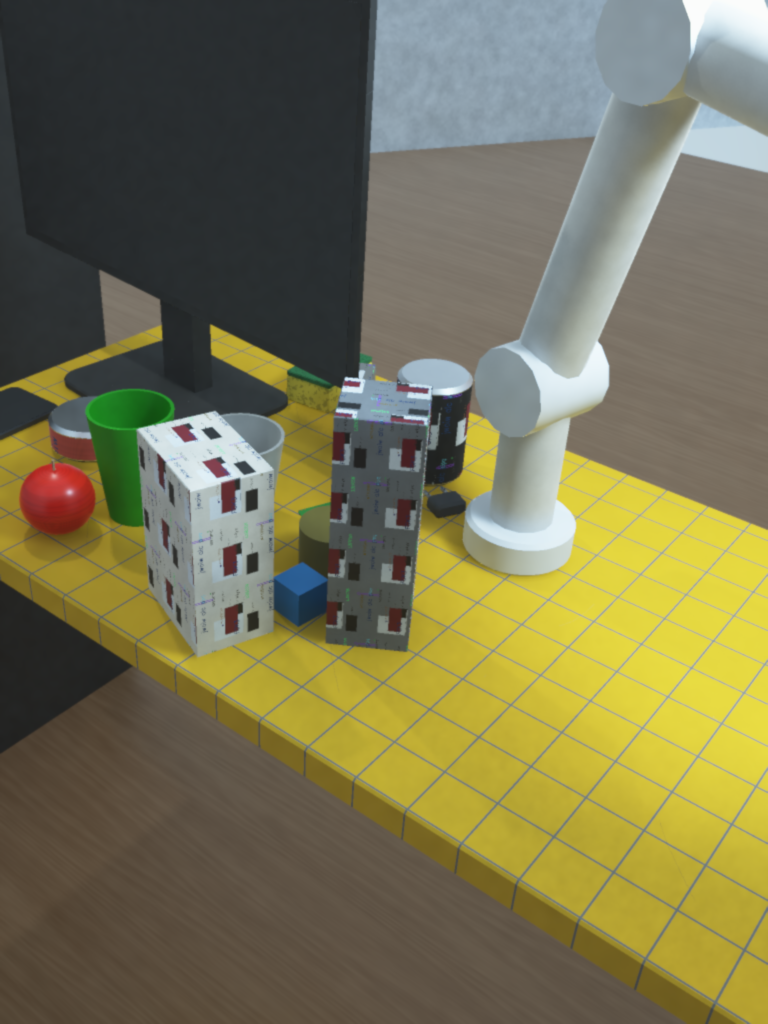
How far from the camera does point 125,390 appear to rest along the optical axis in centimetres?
99.9

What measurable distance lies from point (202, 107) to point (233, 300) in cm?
18.2

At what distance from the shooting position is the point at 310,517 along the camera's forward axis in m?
0.961

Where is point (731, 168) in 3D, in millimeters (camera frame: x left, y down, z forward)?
(-1602, -1584, 5007)

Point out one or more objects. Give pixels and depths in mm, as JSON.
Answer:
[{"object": "box", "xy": [376, 511], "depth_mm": 810}]

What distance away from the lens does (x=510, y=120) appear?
16.737 feet

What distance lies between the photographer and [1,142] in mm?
1359

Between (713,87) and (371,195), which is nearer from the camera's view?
(713,87)

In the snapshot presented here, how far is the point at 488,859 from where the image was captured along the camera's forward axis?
714 mm

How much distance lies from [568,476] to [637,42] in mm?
506

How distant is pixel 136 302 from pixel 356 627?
2.677 meters

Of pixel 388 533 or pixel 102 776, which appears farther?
pixel 102 776

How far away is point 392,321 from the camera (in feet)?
10.922

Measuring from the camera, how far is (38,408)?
116.8 centimetres

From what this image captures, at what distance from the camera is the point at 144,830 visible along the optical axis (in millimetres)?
1665

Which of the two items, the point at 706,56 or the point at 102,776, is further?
the point at 102,776

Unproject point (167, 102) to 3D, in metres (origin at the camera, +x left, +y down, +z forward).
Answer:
(0.208, -0.393, 1.041)

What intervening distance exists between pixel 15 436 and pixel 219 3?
0.475 metres
